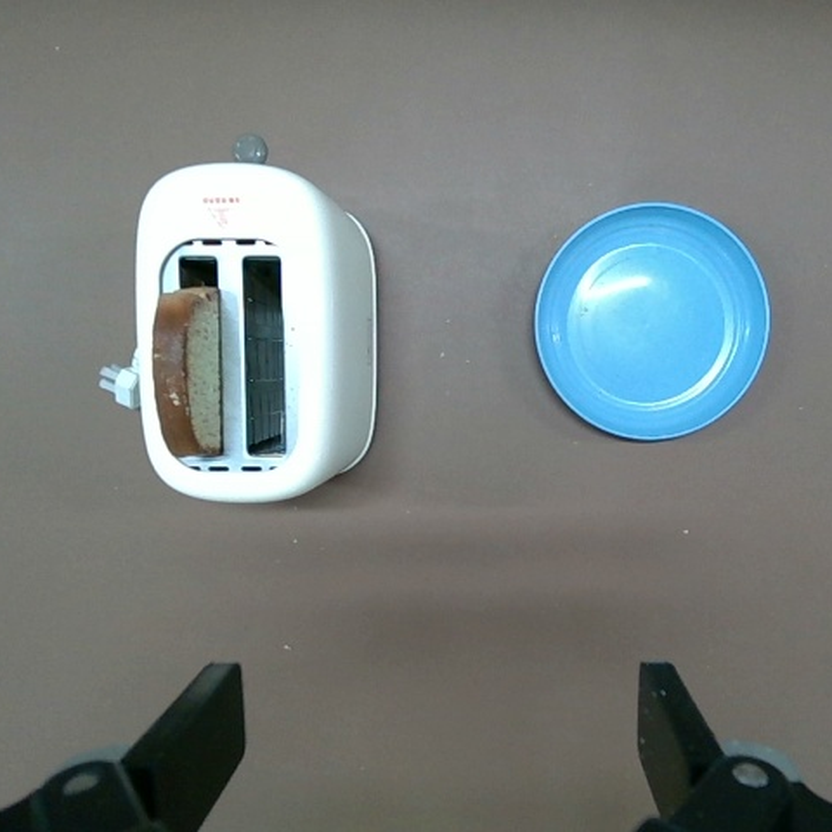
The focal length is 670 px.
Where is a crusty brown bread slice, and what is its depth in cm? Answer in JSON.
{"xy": [189, 321], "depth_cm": 39.0}
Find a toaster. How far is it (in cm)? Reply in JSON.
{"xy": [243, 243], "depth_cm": 43.1}
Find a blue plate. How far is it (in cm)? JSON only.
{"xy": [650, 312], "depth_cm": 58.0}
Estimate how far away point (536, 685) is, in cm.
61.8
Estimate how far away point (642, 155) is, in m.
0.575
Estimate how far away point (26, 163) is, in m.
0.579
